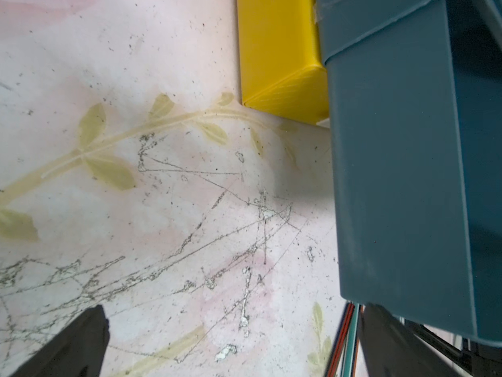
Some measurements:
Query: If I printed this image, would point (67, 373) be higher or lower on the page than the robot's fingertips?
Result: lower
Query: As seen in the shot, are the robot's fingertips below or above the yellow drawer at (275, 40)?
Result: below
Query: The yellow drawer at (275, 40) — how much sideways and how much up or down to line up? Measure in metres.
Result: right 0.029; up 0.078
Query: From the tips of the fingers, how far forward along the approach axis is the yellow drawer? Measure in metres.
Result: 0.147
